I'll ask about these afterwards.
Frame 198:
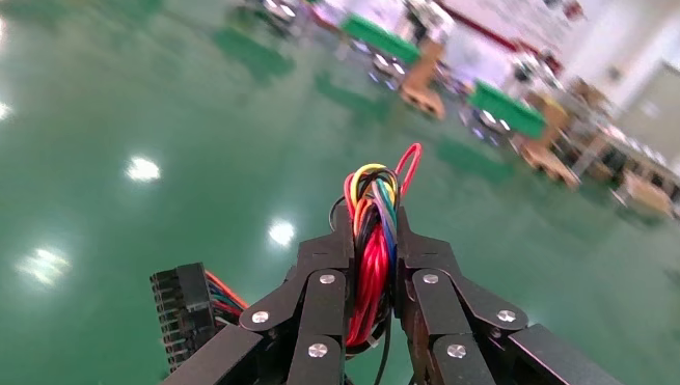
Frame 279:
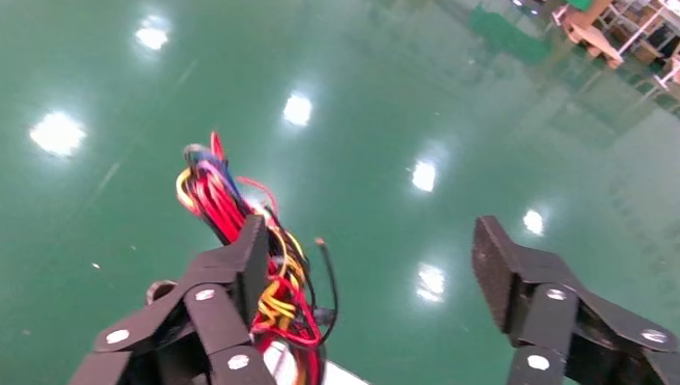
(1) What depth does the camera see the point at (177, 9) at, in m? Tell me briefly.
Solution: The depth of the point at (177, 9) is 2.11 metres.
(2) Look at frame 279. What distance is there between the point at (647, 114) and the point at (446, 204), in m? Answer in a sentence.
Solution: Taking depth into account, the point at (647, 114) and the point at (446, 204) are 2.96 metres apart.
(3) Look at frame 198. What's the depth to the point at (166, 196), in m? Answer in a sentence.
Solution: In camera coordinates, the point at (166, 196) has a depth of 2.14 metres.
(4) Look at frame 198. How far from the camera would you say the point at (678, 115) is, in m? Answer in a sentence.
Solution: The photo places the point at (678, 115) at a depth of 4.91 metres.
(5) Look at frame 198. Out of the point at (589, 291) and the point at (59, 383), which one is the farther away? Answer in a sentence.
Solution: Of the two, the point at (589, 291) and the point at (59, 383), the farther is the point at (589, 291).
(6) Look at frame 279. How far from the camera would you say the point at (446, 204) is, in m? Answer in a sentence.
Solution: Relative to the camera, the point at (446, 204) sits at a depth of 2.04 metres.
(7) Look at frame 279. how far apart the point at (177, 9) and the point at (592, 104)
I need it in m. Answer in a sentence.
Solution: distance from the point at (177, 9) to the point at (592, 104) is roughly 3.04 metres
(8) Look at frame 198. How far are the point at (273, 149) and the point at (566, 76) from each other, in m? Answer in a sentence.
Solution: A string stretched from the point at (273, 149) to the point at (566, 76) would measure 3.68 metres.
